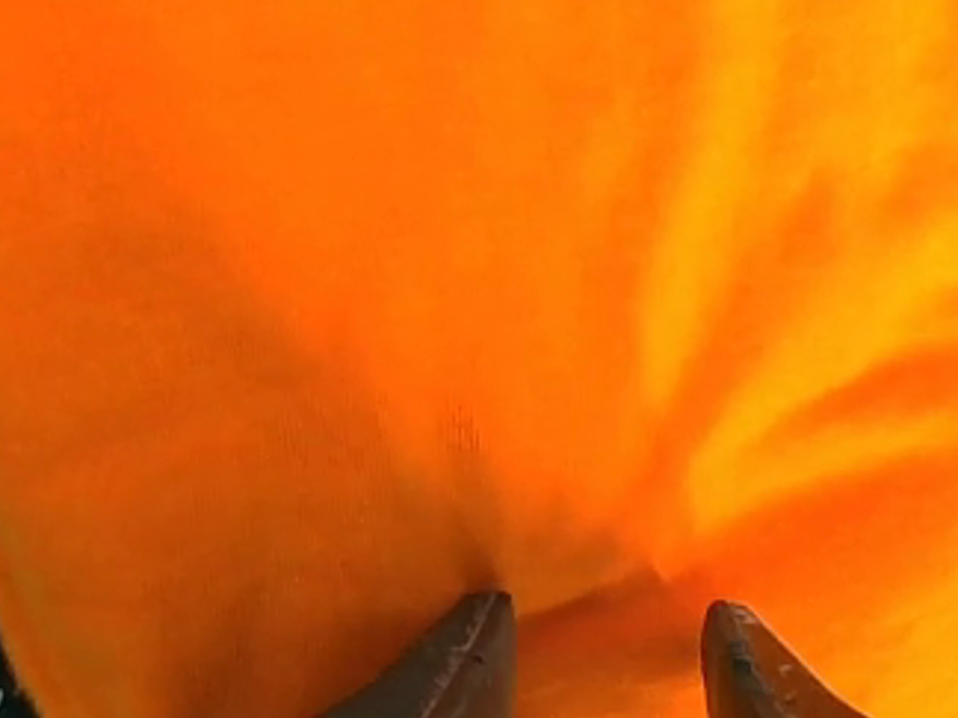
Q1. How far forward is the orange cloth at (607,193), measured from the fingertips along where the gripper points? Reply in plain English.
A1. The gripper's remaining advance to be level with the orange cloth at (607,193) is 4.4 cm.

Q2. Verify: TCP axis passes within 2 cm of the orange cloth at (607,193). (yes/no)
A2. no

